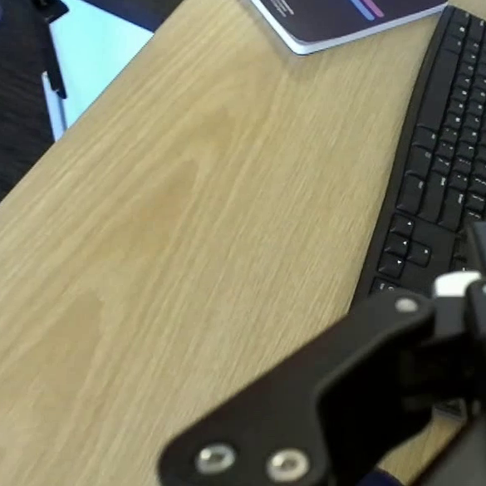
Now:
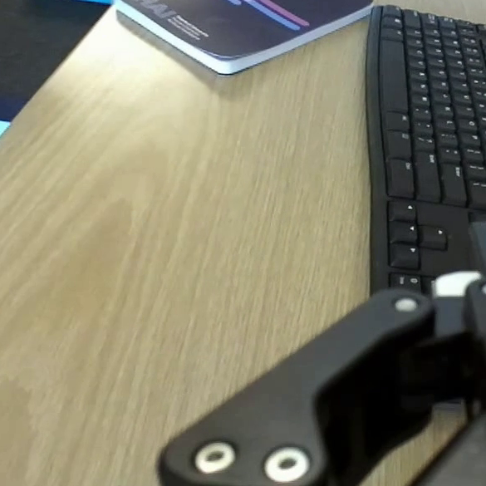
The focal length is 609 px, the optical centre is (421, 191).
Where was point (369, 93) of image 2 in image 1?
[413, 101]
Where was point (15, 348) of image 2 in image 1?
[98, 266]
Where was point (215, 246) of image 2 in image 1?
[252, 217]
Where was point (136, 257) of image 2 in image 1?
[193, 213]
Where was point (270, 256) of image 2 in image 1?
[291, 235]
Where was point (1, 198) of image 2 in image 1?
[106, 138]
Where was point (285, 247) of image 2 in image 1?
[304, 231]
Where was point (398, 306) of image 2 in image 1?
on the gripper
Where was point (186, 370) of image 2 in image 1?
[208, 313]
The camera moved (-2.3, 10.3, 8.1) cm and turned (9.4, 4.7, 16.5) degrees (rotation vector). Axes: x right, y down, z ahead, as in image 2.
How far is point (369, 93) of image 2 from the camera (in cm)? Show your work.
Match in image 1: (413, 101)
Lens distortion: small
With the camera's turn undone = (413, 101) rotated by (-9.4, -4.7, -16.5) degrees = (353, 213)
Shift in y = 213 - 93 = 120 px
Pixels from centre = 213 - 191 = 22 px
Depth = (focal length * move down - pixels from centre * move ahead) / shift = (609 * 10.3 - 22 * 8.1) / 120 = (6272.7 - 178.2) / 120 = 6094.5 / 120 = 50.8 cm
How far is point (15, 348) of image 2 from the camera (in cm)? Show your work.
Match in image 1: (98, 266)
Lens distortion: small
With the camera's turn undone = (98, 266) rotated by (-9.4, -4.7, -16.5) degrees = (67, 482)
Shift in y = 482 - 348 = 134 px
Pixels from centre = 482 - 191 = 291 px
Depth = (focal length * move down - pixels from centre * move ahead) / shift = (609 * 10.3 - 291 * 8.1) / 134 = (6272.7 - 2357.1) / 134 = 3915.6 / 134 = 29.2 cm
